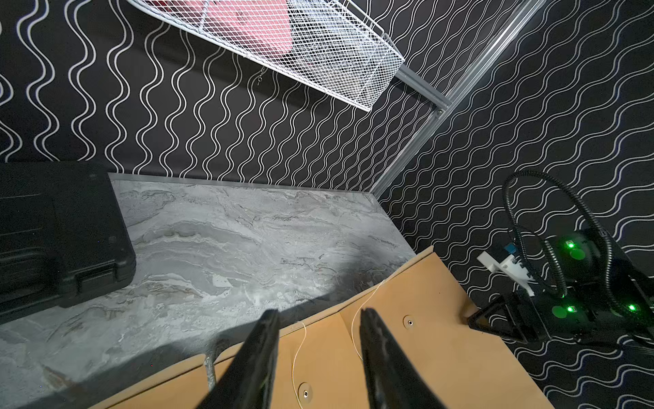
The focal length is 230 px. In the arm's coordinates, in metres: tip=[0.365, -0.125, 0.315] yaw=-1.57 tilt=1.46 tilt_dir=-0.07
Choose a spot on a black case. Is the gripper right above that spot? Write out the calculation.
Black case: pixel (66, 252)
Spot straight below the gripper: below the image
Offset right in the image ≈ -0.199 m
Offset up in the image ≈ 0.129 m
Image right, in the arm's axes = (cos(yaw), sin(yaw)) = (cos(-1.57), sin(-1.57)) = (0.001, -1.000)
Image up, in the arm's axes = (-sin(yaw), cos(yaw)) = (1.000, 0.001)
Move = offset right × image right + offset up × image up = -0.199 × (0.001, -1.000) + 0.129 × (1.000, 0.001) = (0.129, 0.199) m
Goal = tip + move = (0.365, -0.125) + (0.129, 0.199) = (0.494, 0.074) m
Distance to move = √(0.129² + 0.199²) = 0.237 m
Lined up (within 0.02 m)? 0.237 ≥ 0.02, so no
